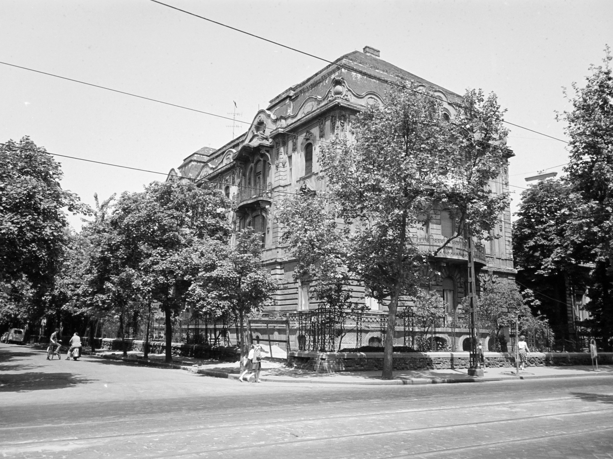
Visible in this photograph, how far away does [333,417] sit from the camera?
408 inches

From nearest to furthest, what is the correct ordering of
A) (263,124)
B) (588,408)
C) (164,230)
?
(588,408) → (164,230) → (263,124)

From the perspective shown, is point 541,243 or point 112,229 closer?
point 112,229

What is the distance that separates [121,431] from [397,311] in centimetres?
2124

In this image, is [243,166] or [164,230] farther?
[243,166]

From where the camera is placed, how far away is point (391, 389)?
17.3 metres

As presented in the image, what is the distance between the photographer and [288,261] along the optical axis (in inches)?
1343

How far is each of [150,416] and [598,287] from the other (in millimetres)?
35887

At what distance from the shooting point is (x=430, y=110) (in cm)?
2068

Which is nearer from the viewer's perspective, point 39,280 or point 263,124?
point 39,280

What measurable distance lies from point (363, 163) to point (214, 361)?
16796 mm

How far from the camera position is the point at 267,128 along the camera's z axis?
3880 centimetres

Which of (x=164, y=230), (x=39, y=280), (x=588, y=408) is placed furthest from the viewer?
(x=164, y=230)

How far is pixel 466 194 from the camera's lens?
20.9 metres

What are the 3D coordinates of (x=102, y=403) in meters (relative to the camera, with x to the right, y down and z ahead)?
(-5.10, 4.37, 12.67)

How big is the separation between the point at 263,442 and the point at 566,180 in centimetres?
2858

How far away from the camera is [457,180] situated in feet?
70.7

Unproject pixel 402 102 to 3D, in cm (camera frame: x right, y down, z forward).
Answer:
(386, -512, 2035)

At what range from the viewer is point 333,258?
829 inches

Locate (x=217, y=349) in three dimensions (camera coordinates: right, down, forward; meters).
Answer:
(-5.56, 7.55, 31.78)

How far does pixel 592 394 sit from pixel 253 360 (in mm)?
11881

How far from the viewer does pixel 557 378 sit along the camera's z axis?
23.5 meters

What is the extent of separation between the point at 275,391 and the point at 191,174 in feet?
133
